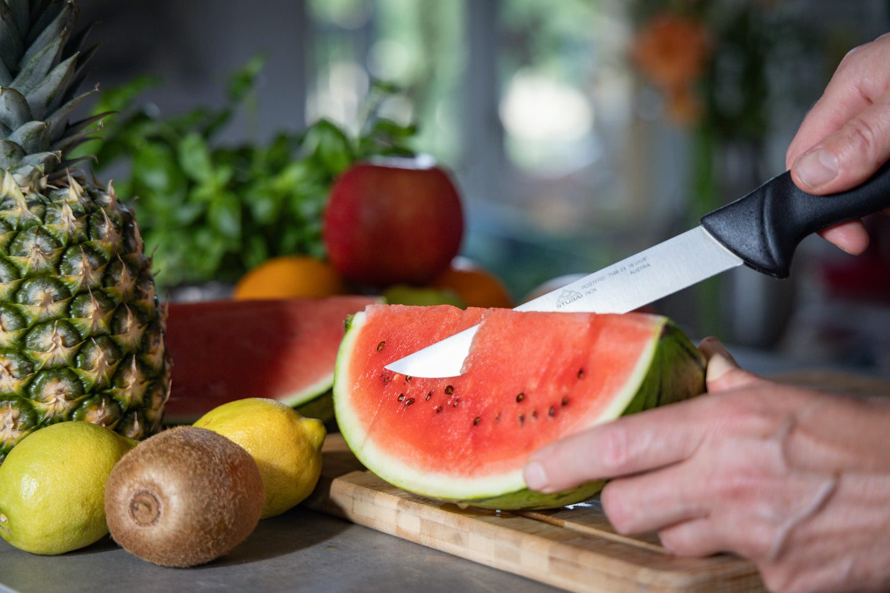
Input: I need the width of the kiwi fruit at (183, 497).
A. 11 cm
B. 21 cm
C. 6 cm
Output: C
Input: width of the red apple?
A. 8 cm
B. 5 cm
Output: A
Input: How far does the lemon at (273, 446) lie from the point of view of this shot?
A. 47 cm
B. 103 cm
C. 22 cm
Output: A
Input: Given the orange fruit at (290, 279) and the kiwi fruit at (183, 497), return the one closer to the camera.
A. the orange fruit
B. the kiwi fruit
Output: B
Input: Find the distance between the wooden cutting board at (524, 537) and the camera.
A. 43 cm
B. 16 cm
C. 9 cm
D. 26 cm
Output: A
